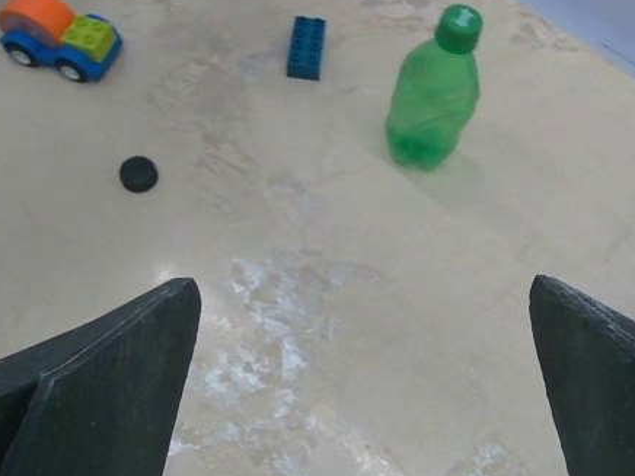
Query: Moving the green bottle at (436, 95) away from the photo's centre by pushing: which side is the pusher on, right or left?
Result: Left.
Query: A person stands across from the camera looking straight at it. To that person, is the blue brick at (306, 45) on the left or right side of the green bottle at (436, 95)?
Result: Right.
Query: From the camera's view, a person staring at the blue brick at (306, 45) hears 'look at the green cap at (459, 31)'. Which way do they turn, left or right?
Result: Right.
